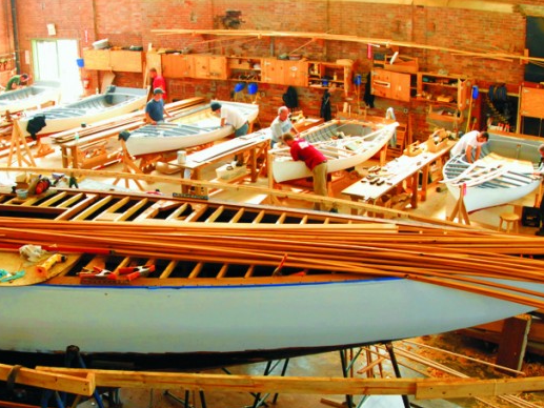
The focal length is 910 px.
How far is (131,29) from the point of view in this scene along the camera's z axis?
23.7 meters

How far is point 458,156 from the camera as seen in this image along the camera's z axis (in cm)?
1620

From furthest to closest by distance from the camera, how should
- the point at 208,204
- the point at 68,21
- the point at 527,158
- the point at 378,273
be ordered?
the point at 68,21 → the point at 527,158 → the point at 208,204 → the point at 378,273

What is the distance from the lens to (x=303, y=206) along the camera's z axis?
15.4 meters

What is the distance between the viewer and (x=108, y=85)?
21.6 meters

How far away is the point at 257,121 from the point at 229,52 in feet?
6.14

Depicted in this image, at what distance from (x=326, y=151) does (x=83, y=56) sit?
1028 cm

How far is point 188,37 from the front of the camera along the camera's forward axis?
894 inches

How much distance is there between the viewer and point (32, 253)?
26.8 ft

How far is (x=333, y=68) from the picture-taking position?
812 inches

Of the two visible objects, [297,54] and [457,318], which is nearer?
[457,318]

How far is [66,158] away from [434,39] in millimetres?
7970

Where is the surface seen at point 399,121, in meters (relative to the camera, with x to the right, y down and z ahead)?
(2.74, -1.78, 20.09)

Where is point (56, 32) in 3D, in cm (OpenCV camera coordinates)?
(-593, -474, 2484)

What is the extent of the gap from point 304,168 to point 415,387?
31.7ft

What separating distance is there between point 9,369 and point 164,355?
2.30 meters

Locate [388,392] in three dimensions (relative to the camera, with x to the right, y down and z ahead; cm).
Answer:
(79, 128, 624)

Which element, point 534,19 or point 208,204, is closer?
point 208,204

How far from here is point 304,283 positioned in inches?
306

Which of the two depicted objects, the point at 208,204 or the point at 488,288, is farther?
the point at 208,204

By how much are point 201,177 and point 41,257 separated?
8.07 metres

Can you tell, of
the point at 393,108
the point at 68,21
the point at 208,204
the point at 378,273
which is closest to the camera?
the point at 378,273

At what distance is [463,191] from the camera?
563 inches
